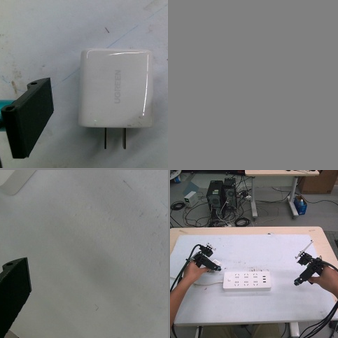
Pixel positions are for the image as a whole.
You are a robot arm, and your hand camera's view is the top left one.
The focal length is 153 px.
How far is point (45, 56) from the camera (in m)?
0.123
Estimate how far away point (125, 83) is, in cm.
9.3
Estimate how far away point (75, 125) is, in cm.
11.7
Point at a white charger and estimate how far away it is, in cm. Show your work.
Location: (115, 87)
Edge pixels: (80, 98), (151, 99)
Apparent size = √((151 - 80)² + (99 - 98)²) = 71 px
True size ≈ 4.4 cm
Depth = focal length · true size / apparent size = 153 · 4.4 / 71 = 9.5 cm
